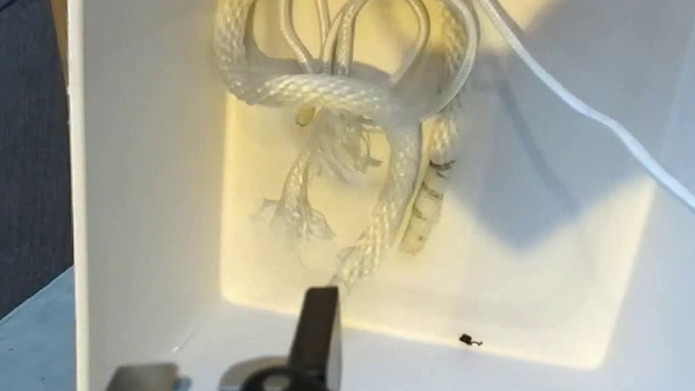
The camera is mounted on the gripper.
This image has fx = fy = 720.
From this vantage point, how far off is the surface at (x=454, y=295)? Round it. About 0.47 m.
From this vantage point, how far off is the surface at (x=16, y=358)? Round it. About 0.83 m.
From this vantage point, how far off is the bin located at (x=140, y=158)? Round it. About 0.37 m.
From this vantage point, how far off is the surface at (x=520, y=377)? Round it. About 0.46 m.
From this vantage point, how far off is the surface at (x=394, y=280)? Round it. About 0.47 m.
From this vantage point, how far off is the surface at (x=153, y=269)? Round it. About 0.40 m.
